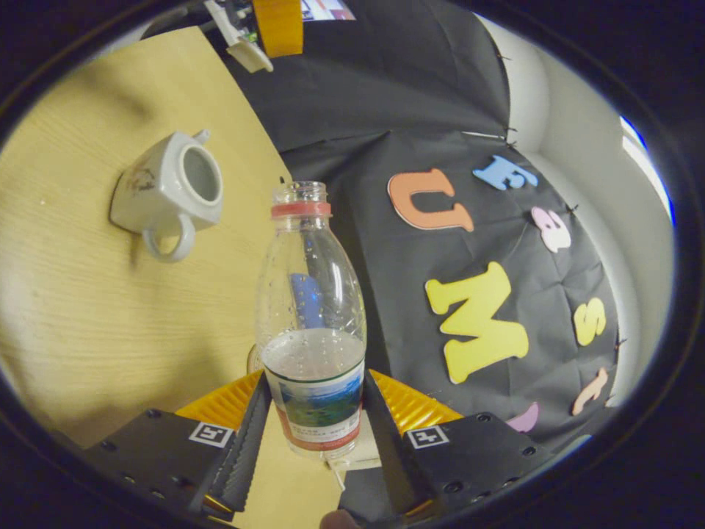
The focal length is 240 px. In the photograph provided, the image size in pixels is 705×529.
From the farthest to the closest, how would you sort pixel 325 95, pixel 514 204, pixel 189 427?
1. pixel 514 204
2. pixel 325 95
3. pixel 189 427

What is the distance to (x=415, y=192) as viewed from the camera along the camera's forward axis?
863 mm

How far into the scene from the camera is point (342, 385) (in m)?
0.099

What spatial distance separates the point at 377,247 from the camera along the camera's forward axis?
73.4 cm

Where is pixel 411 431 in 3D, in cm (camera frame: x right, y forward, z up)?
(2.5, 6.5, -7.0)

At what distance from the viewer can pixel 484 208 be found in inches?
33.13

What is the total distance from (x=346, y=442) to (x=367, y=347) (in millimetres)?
501

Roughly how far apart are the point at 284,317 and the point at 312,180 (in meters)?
0.909

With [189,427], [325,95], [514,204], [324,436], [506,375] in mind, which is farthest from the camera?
[514,204]

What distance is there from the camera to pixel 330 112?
828mm

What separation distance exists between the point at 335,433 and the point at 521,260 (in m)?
0.897

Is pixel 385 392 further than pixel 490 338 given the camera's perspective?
No

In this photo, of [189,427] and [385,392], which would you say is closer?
[189,427]

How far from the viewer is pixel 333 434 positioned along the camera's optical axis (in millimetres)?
103

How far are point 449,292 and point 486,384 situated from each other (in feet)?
1.123

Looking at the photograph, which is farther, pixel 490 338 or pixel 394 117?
pixel 394 117

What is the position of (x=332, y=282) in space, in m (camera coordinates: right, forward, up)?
(-0.009, 0.102, -0.009)

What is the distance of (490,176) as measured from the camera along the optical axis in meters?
0.960

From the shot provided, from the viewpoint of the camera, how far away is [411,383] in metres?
0.541

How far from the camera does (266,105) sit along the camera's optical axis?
0.688m

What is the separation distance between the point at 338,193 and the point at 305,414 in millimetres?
846

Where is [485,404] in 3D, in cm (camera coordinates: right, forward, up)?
(40.1, 47.9, -44.1)

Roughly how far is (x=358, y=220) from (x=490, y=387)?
74.5 cm
